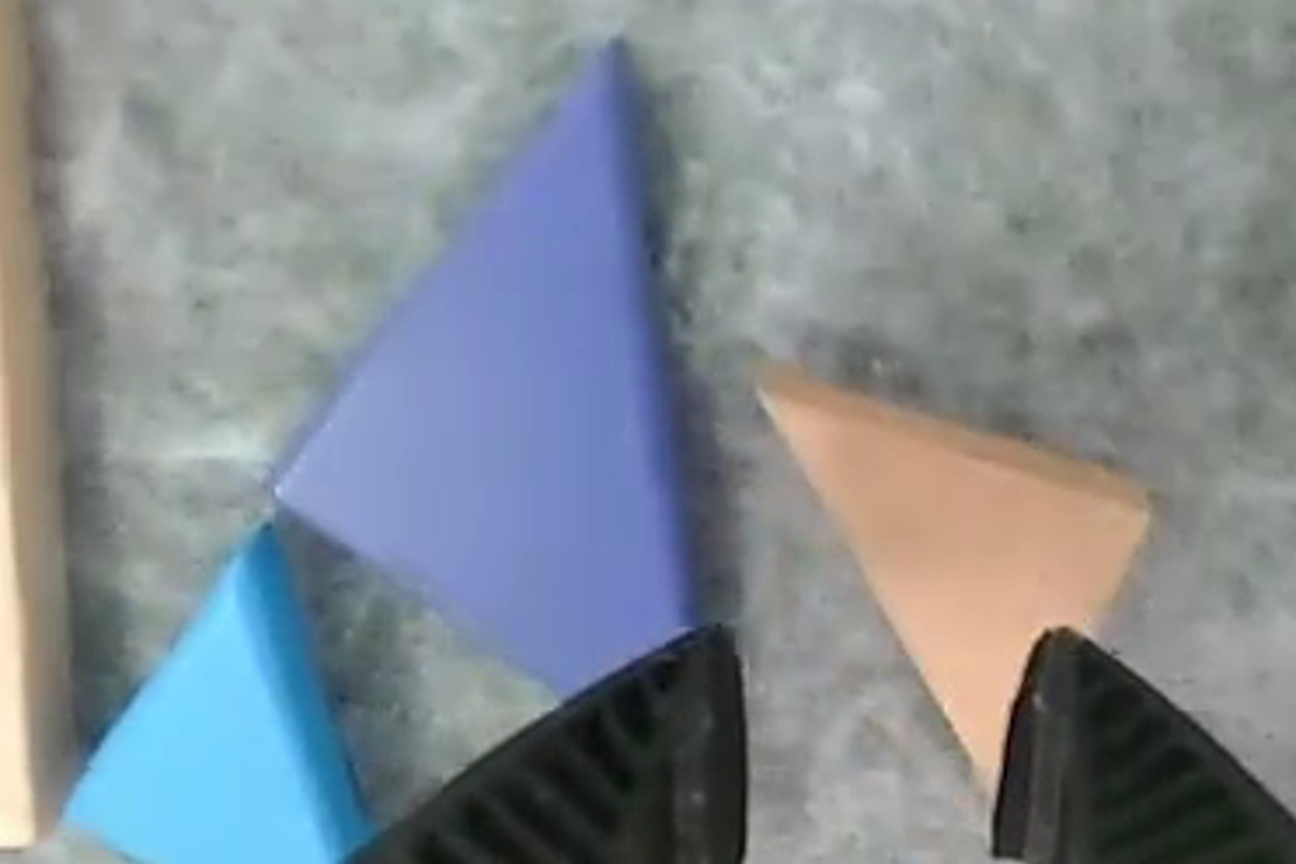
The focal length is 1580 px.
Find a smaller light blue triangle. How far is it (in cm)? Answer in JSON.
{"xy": [217, 782], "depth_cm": 14.5}
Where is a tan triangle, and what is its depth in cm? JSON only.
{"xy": [991, 538], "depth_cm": 14.2}
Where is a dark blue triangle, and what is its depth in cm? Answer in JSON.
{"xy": [489, 458], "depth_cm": 13.7}
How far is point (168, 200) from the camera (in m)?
0.14
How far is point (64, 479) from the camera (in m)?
0.14
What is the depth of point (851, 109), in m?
0.13
